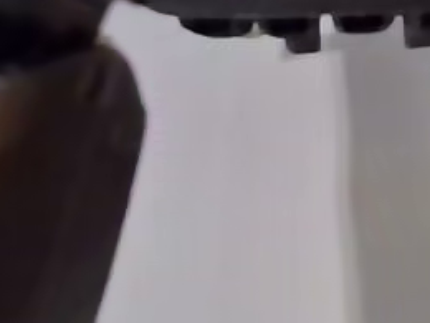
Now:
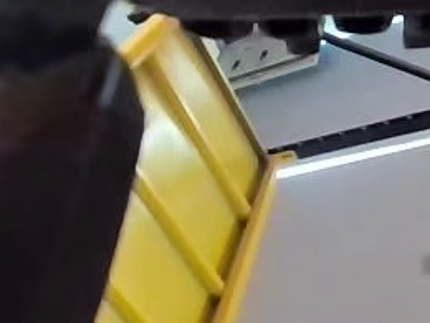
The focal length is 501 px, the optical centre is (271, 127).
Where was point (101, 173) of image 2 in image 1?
on the gripper
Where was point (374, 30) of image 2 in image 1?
on the gripper
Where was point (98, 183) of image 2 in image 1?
on the gripper
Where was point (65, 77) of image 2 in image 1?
on the gripper
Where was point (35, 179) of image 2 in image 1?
on the gripper
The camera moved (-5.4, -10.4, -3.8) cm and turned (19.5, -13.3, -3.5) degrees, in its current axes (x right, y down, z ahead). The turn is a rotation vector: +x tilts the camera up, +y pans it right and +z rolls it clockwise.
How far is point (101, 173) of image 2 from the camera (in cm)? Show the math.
Same point in image 1: it moves with the camera, so can't triangulate
Depth ≈ 5.1 cm
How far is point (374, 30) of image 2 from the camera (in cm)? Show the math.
Same point in image 1: it moves with the camera, so can't triangulate
Depth ≈ 8.9 cm
